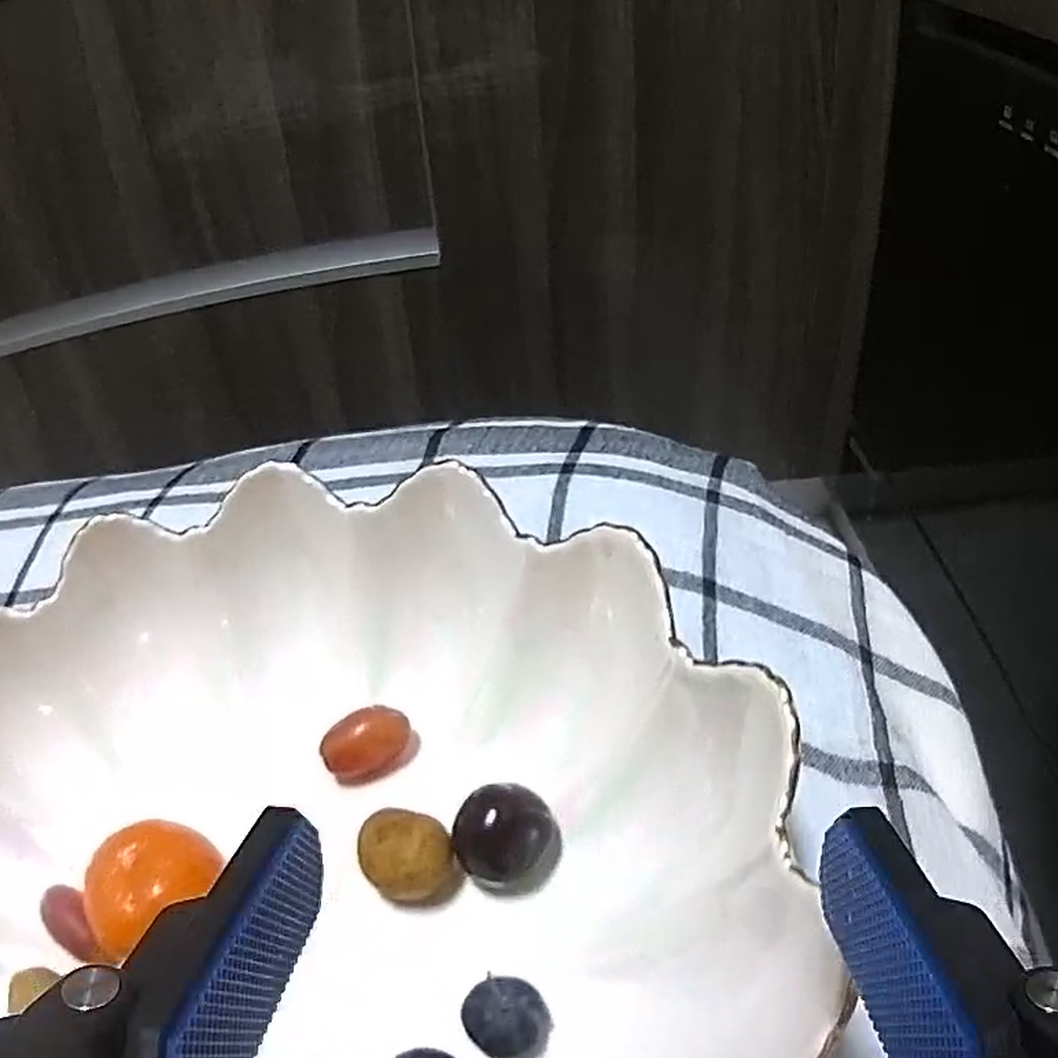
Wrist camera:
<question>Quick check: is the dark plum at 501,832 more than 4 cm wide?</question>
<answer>no</answer>
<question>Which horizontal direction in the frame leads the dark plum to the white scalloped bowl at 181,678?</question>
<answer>left</answer>
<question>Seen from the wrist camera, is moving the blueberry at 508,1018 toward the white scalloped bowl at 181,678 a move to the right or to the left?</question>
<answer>left</answer>
